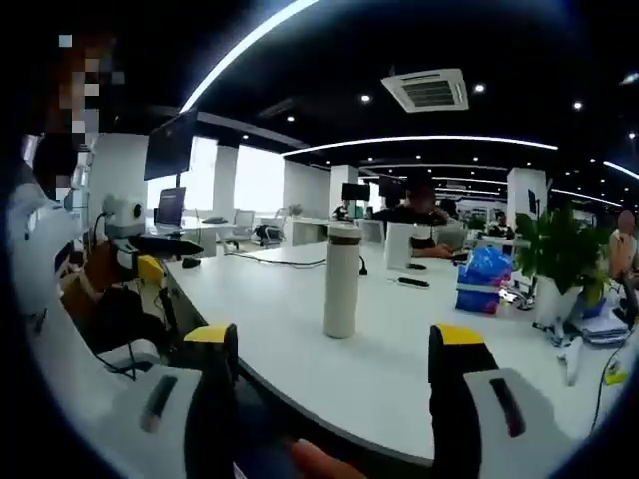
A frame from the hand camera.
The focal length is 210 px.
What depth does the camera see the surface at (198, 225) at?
90.0 inches.
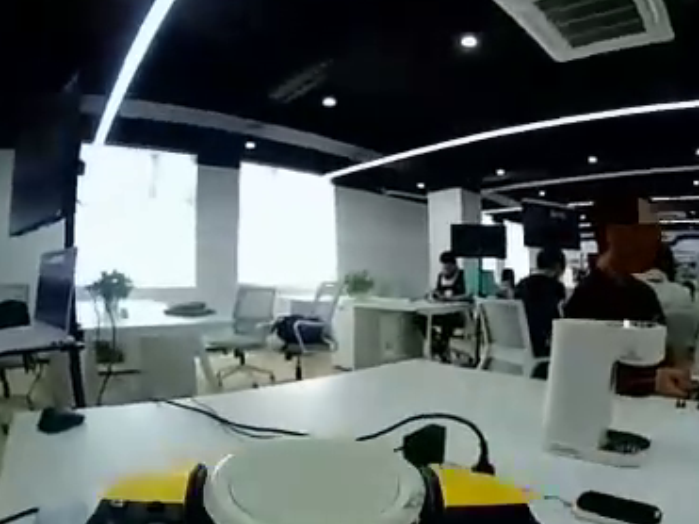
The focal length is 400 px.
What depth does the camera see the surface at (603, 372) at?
20.1 inches.
